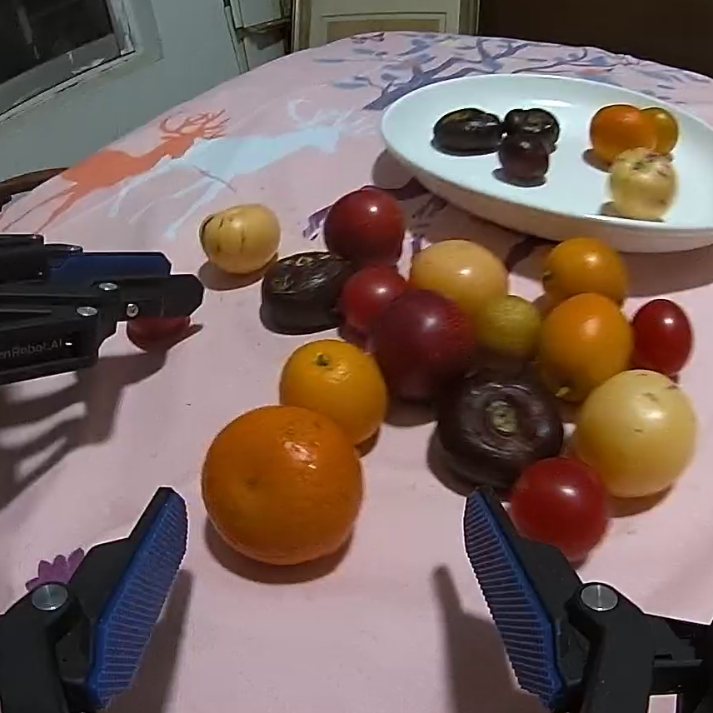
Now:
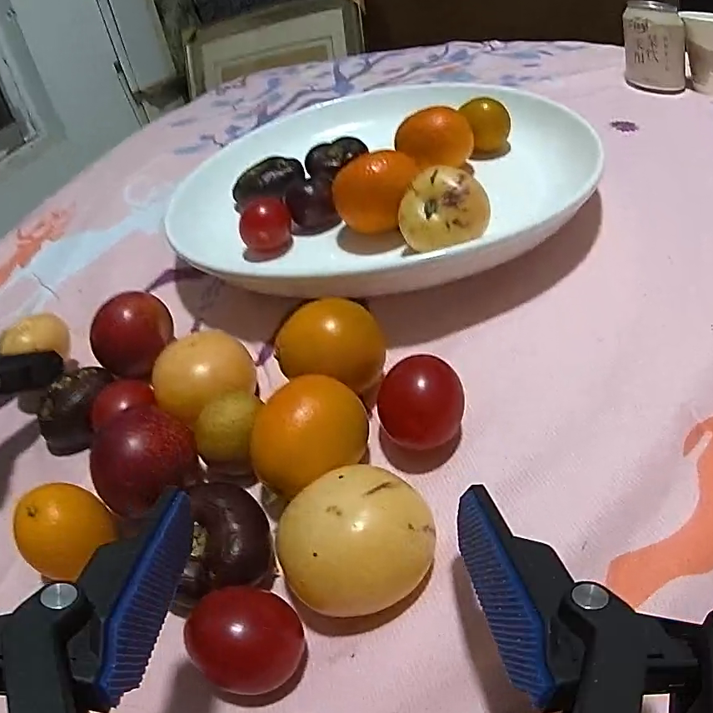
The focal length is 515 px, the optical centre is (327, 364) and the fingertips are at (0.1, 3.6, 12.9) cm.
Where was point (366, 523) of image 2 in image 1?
[669, 411]
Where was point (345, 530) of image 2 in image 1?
[659, 413]
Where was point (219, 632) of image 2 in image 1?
[551, 493]
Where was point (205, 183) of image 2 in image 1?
[404, 116]
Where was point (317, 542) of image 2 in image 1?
[641, 420]
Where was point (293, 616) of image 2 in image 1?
[599, 488]
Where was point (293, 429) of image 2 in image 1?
[585, 334]
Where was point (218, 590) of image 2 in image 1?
[539, 459]
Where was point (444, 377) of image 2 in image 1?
[684, 321]
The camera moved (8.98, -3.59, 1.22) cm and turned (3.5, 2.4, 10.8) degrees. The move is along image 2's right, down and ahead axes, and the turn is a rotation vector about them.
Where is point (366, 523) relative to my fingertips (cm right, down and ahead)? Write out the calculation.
In image 1: (669, 411)
Lens distortion: too large to triangulate
Depth by eye ≈ 12.0 cm
Right of the camera = (x - centre x) · depth / focal length = (366 - 327) · 12.0 / 515 = 0.9 cm
Down from the camera = (y - centre y) · depth / focal length = (523 - 364) · 12.0 / 515 = 3.7 cm
Offset = (right, down, depth) - fingertips = (0.9, 3.7, 12.0) - (0.1, 3.6, 12.9) = (0.8, 0.1, -0.9) cm
Would the fingertips close on that exact spot? yes
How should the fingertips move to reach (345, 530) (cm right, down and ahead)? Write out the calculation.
In image 1: (659, 413)
Lens distortion: too large to triangulate
Depth by eye ≈ 12.0 cm
Right of the camera = (x - centre x) · depth / focal length = (345 - 327) · 12.0 / 515 = 0.4 cm
Down from the camera = (y - centre y) · depth / focal length = (530 - 364) · 12.0 / 515 = 3.9 cm
Offset = (right, down, depth) - fingertips = (0.4, 3.9, 12.0) - (0.1, 3.6, 12.9) = (0.3, 0.3, -0.9) cm
Would the fingertips close on that exact spot? yes
